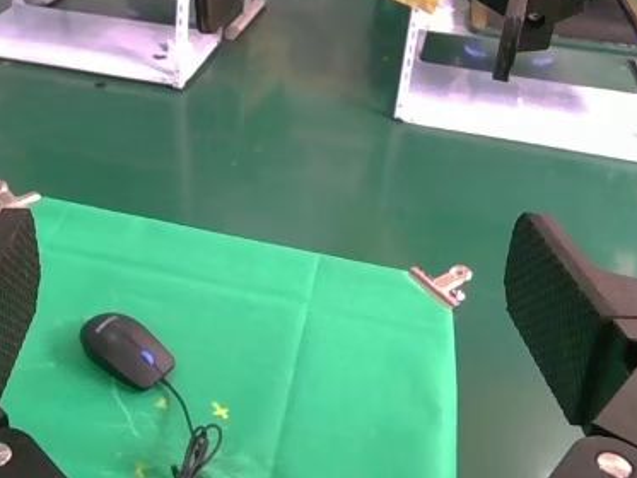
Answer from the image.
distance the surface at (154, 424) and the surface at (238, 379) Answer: 9.7 centimeters
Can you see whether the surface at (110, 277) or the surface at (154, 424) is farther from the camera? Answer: The surface at (110, 277)
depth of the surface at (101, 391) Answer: 70.3 centimeters
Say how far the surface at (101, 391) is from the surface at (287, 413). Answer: 17.9 centimeters
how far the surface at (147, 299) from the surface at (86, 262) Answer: 9.7 centimeters
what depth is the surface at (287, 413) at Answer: 72.0 centimeters
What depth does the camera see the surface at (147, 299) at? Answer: 81.4 centimeters
